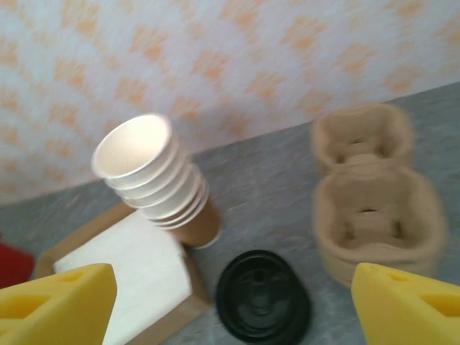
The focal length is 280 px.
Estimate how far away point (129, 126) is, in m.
0.318
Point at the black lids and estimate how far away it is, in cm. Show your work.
Position in the image: (264, 297)
Edges: (215, 297), (308, 297)
Size in the image = 308 - 215 = 93 px
Real size ~ 9.8 cm
Depth = focal length * real size / size in the image = 280 * 9.8 / 93 = 29.5 cm
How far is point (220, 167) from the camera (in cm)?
51.8
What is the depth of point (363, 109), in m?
0.356
